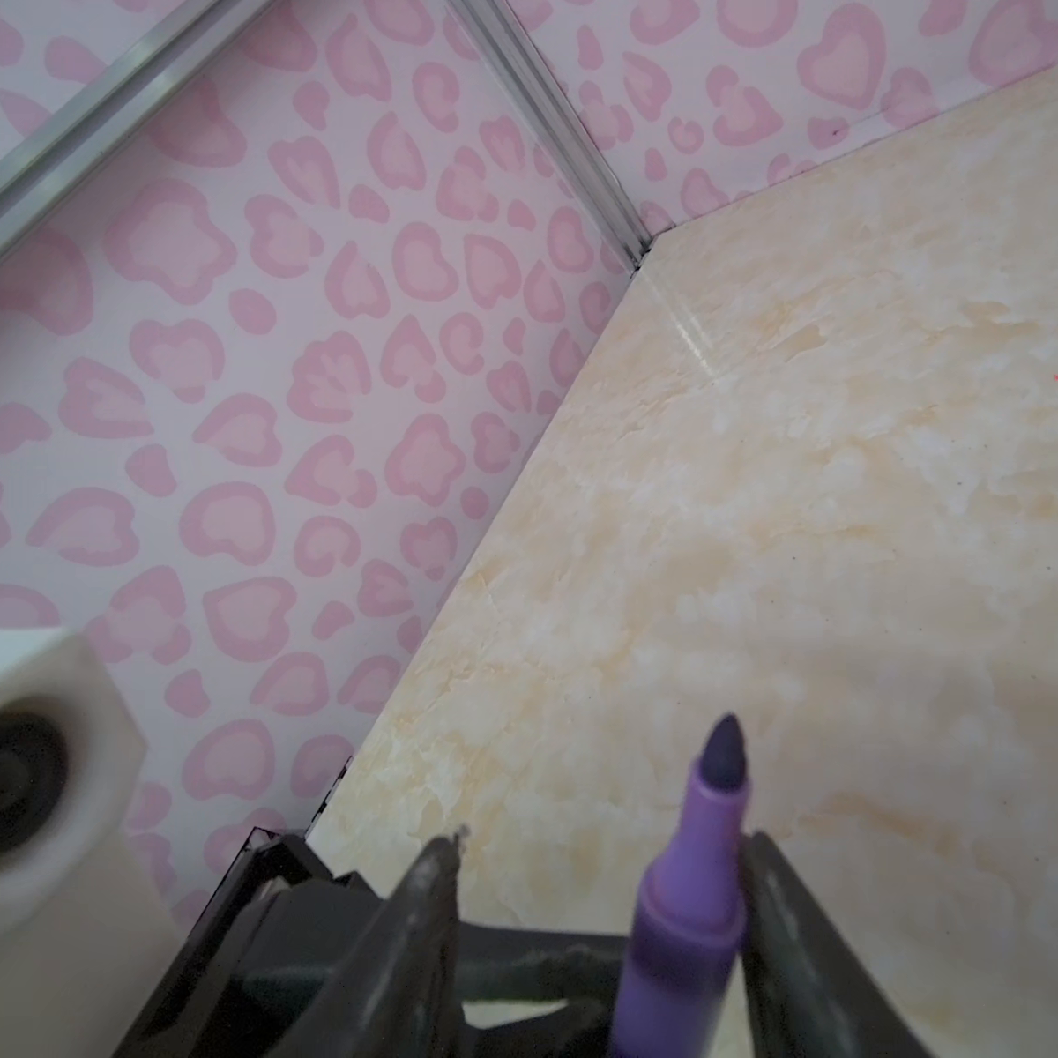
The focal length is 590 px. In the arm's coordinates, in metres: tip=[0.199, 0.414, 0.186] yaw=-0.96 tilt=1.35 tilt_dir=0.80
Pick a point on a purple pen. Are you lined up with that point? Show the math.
Purple pen: pixel (688, 920)
Spot straight below the gripper: (931, 1033)
Error right in the image ≈ 0.017 m (as if seen from straight overhead; perspective puts the point's pixel left of the landing spot)
Error up in the image ≈ -0.009 m (as if seen from straight overhead; perspective puts the point's pixel above the landing spot)
Image right, in the arm's axes = (cos(yaw), sin(yaw)) = (cos(-0.96), sin(-0.96)) = (0.574, -0.819)
Image up, in the arm's axes = (-sin(yaw), cos(yaw)) = (0.819, 0.574)
Move = error right × image right + error up × image up = 0.017 × (0.574, -0.819) + (-0.009) × (0.819, 0.574) = (0.002, -0.019) m
New position = tip + move = (0.199, 0.414) + (0.002, -0.019) = (0.201, 0.395) m
Length of the move = √(0.002² + (-0.019)²) = 0.019 m
Lined up (within 0.02 m)? 0.019 < 0.02, so yes
